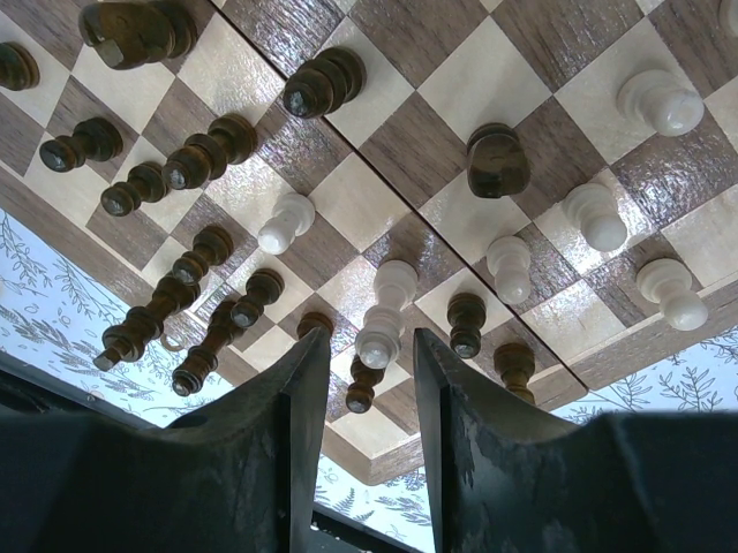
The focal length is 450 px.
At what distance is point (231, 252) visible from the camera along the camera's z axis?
0.192 meters

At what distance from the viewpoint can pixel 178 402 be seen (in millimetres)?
300

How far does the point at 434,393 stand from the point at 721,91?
122mm

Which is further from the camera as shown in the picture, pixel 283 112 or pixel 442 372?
pixel 283 112

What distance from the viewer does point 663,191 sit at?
0.148 m

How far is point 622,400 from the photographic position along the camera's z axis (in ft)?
0.756

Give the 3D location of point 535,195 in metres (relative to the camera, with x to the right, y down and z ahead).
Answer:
(0.056, -0.030, 0.156)

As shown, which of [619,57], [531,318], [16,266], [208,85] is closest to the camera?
[619,57]

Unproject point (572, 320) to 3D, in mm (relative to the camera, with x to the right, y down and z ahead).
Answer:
(80, 16, 180)

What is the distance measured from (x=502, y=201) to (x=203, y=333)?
6.11 inches

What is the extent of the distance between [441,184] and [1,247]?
254 millimetres

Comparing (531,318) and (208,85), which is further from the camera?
(531,318)

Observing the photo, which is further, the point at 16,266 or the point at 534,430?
the point at 16,266

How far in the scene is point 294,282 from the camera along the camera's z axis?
0.645 feet

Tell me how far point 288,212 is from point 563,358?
0.421 ft

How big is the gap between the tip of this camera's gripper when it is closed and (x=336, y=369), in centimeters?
7.6

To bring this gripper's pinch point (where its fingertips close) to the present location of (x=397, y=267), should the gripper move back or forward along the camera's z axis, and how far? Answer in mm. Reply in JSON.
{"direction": "forward", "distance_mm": 28}

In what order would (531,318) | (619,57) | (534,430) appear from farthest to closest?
1. (531,318)
2. (619,57)
3. (534,430)

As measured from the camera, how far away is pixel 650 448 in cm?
3.1

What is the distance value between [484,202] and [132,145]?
0.137 meters

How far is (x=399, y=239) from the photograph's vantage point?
175 millimetres

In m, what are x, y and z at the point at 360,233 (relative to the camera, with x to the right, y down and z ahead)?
(-0.005, -0.019, 0.177)

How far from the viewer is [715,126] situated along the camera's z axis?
0.135 metres

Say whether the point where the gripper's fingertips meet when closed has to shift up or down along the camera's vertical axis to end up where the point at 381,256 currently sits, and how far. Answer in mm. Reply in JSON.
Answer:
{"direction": "up", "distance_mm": 29}

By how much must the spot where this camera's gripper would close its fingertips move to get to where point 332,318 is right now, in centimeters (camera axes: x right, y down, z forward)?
(-1.7, -0.3, 5.4)

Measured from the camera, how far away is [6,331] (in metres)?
0.294

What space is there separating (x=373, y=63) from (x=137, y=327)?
131 mm
